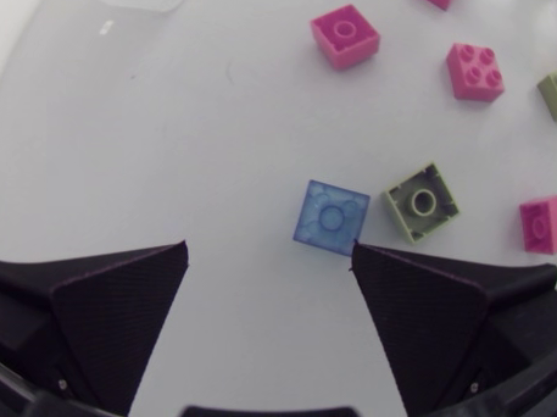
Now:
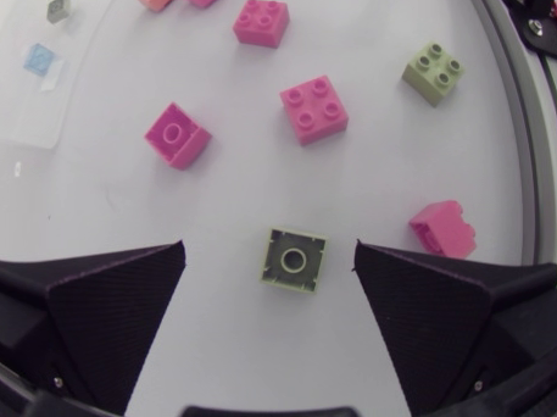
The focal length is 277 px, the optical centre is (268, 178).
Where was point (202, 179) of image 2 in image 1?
[354, 87]
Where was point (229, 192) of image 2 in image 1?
[379, 109]
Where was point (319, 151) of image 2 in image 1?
[469, 109]
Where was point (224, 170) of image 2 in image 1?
[380, 87]
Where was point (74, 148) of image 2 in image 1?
[198, 17]
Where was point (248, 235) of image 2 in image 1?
[385, 158]
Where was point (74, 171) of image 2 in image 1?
[190, 38]
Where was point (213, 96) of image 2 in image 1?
[381, 21]
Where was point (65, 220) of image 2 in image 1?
[156, 83]
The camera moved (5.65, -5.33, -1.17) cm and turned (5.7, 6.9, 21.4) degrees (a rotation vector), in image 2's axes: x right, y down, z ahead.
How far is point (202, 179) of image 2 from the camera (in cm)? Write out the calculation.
In image 1: (354, 87)
Lens distortion: too large to triangulate
Depth by eye ≈ 18.2 cm
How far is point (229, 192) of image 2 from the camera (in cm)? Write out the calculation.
In image 1: (379, 109)
Lens distortion: too large to triangulate
Depth by eye ≈ 17.7 cm
